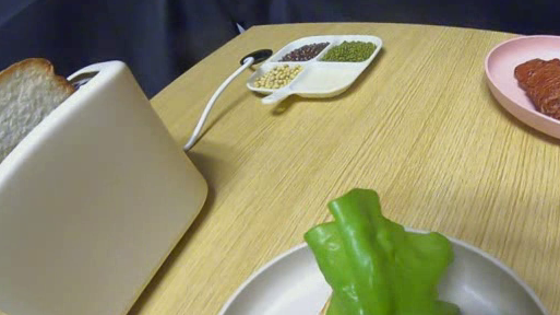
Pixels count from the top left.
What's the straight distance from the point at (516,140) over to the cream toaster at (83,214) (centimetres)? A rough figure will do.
About 35 centimeters
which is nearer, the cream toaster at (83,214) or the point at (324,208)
The cream toaster at (83,214)
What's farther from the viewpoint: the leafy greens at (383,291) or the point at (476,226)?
The point at (476,226)
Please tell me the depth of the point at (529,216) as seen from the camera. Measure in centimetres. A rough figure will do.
About 20 centimeters
